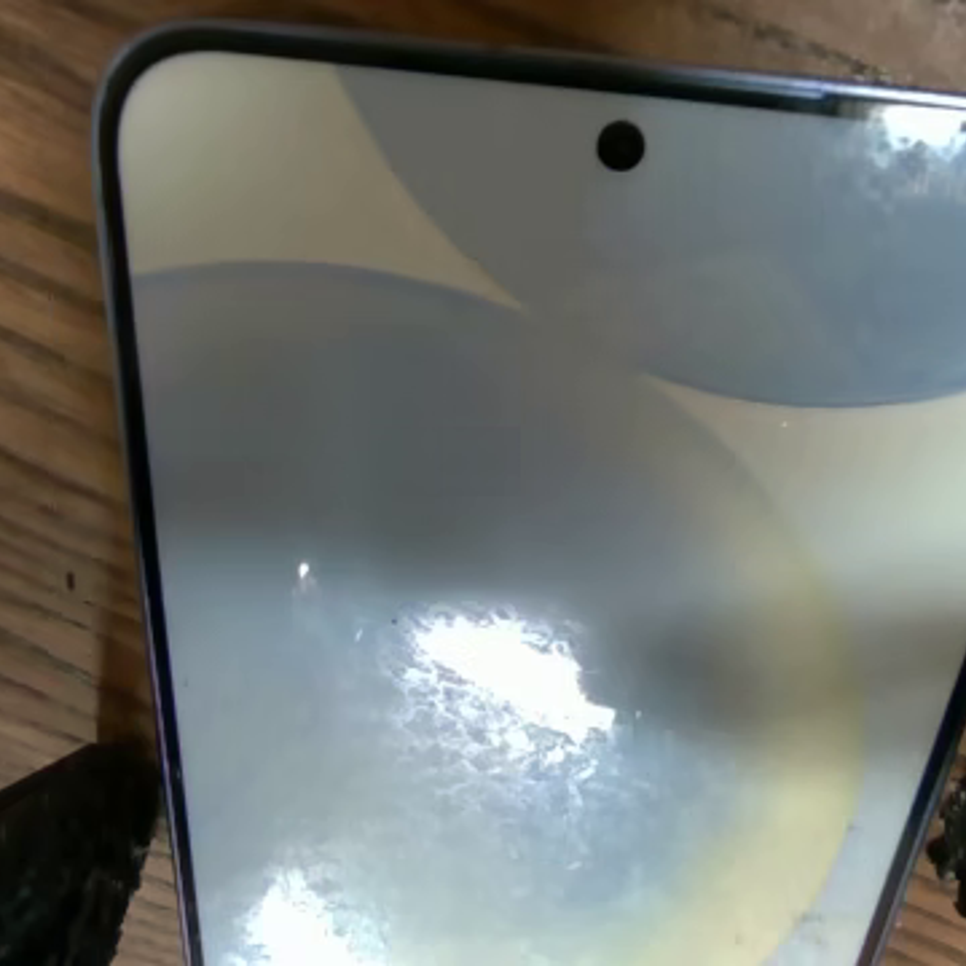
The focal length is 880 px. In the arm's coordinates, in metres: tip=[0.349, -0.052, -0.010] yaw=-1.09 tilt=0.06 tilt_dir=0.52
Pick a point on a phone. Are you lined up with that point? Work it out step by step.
Phone: at (607, 339)
Going straight down, the gripper lands at: (556, 792)
Error right in the picture ~ 0.005 m
Error up in the picture ~ 0.050 m
Picture right, in the arm's axes = (cos(yaw), sin(yaw)) = (cos(-1.09), sin(-1.09)) = (0.462, -0.887)
Picture up, in the arm's axes = (-sin(yaw), cos(yaw)) = (0.887, 0.462)
Move = error right * picture right + error up * picture up = 0.005 * (0.462, -0.887) + 0.050 * (0.887, 0.462) = (0.047, 0.019) m
New position = tip + move = (0.349, -0.052) + (0.047, 0.019) = (0.396, -0.033) m
Length of the move = sqrt(0.047**2 + 0.019**2) = 0.051 m
Lined up (within 0.02 m)? 0.051 >= 0.02, so no
